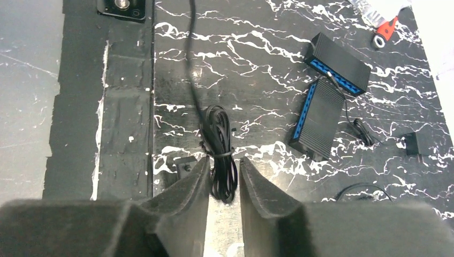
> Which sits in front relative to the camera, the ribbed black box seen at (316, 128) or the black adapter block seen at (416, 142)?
The ribbed black box is in front.
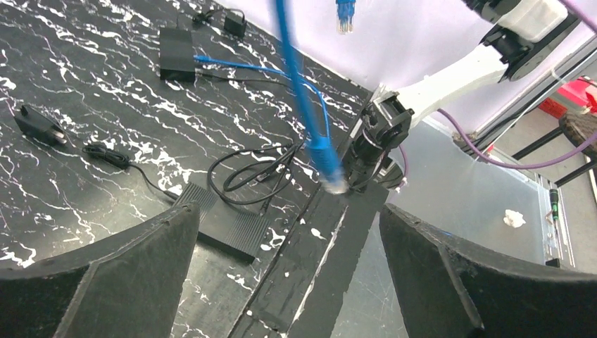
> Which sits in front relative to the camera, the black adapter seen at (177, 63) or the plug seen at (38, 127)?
The plug is in front.
